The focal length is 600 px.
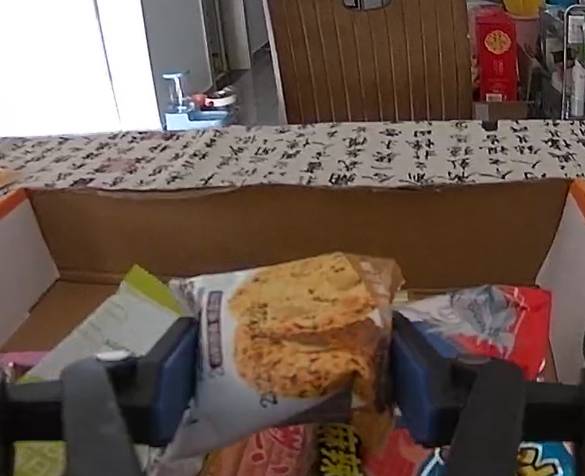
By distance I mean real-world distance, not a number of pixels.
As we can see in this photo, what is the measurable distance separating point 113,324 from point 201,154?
1.105 feet

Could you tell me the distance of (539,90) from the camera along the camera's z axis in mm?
1925

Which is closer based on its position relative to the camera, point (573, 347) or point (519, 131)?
point (573, 347)

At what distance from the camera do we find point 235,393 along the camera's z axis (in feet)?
0.408

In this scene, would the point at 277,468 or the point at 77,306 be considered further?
the point at 77,306

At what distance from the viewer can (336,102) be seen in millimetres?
1120

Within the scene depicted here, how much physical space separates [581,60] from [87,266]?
179.1 centimetres

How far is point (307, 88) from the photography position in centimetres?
110.5

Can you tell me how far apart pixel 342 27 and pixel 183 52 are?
87.64 inches

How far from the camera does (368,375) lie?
0.121 m

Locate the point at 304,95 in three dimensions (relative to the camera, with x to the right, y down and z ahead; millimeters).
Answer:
(23, -263, 1100)

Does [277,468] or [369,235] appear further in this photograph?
[369,235]

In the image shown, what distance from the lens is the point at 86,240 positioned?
0.364m

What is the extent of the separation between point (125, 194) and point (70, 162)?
11.69 inches

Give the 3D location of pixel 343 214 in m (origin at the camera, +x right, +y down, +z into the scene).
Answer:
(0.027, -0.012, 0.319)

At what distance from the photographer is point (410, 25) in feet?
3.527

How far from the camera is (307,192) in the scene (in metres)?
0.316

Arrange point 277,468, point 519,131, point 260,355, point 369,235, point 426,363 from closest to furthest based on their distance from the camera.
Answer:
1. point 426,363
2. point 260,355
3. point 277,468
4. point 369,235
5. point 519,131

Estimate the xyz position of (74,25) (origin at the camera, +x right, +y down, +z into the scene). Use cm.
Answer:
(-106.6, -102.0, 266.9)

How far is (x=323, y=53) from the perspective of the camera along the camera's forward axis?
1083 mm

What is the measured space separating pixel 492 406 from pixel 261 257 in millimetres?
270

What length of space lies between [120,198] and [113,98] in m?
2.691

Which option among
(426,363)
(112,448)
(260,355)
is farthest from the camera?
(260,355)
